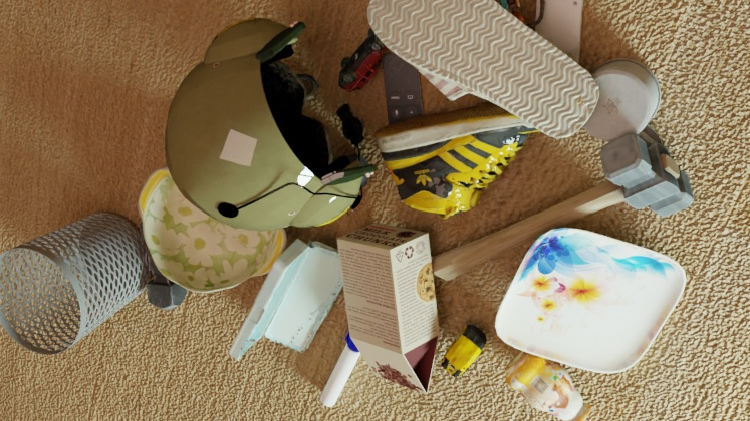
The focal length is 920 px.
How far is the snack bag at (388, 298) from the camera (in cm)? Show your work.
Opposite edges: (383, 225), (404, 386)
True size ≈ 20.8 cm
Size in the image = √((404 - 383)² + (386 - 225)²) = 162 px
Distance = focal length × true size / size in the image = 920 × 20.8 / 162 = 118.1 cm
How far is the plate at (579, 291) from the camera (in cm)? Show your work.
Opposite edges: (514, 276), (662, 326)
True size ≈ 18.4 cm
Size in the image = √((662 - 514)² + (326 - 276)²) = 156 px
Distance = focal length × true size / size in the image = 920 × 18.4 / 156 = 108.5 cm
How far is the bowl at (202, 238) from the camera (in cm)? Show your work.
Opposite edges: (138, 200), (270, 268)
True size ≈ 20.2 cm
Size in the image = √((270 - 138)² + (268 - 200)²) = 148 px
Distance = focal length × true size / size in the image = 920 × 20.2 / 148 = 125.6 cm
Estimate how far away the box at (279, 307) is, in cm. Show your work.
Opposite edges: (297, 239), (237, 359)
True size ≈ 17.8 cm
Size in the image = √((297 - 237)² + (359 - 239)²) = 134 px
Distance = focal length × true size / size in the image = 920 × 17.8 / 134 = 122.2 cm
